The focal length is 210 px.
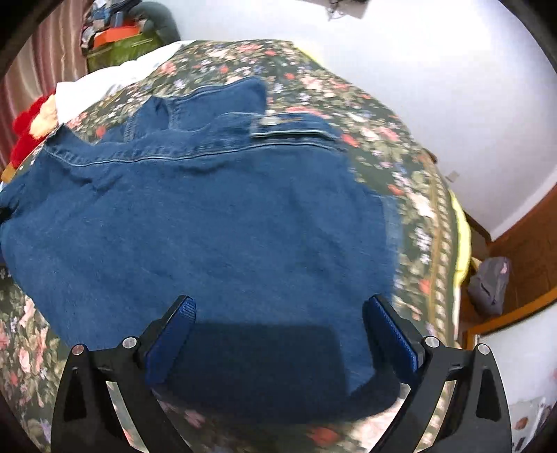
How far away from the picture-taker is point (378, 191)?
0.229 meters

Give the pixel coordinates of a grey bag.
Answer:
[489, 285]

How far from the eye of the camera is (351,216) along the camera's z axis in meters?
0.147

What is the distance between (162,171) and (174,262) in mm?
87

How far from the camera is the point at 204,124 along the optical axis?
0.193m

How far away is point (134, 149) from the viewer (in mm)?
175

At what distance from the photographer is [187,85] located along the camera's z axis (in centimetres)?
32.5

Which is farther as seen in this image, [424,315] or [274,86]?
[274,86]

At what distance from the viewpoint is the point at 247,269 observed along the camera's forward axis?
0.143 metres

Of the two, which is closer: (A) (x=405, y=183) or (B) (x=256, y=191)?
(B) (x=256, y=191)

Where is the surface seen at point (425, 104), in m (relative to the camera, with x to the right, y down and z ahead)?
(0.870, -0.789, 0.881)

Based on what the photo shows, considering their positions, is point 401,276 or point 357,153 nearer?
point 401,276

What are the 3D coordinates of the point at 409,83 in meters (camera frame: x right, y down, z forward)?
(0.740, -0.876, 0.823)

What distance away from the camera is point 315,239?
0.143 m

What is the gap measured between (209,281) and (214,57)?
0.517m

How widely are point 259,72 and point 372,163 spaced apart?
0.332 metres

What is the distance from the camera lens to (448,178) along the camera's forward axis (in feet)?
3.917

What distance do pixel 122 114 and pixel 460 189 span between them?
1.936 meters
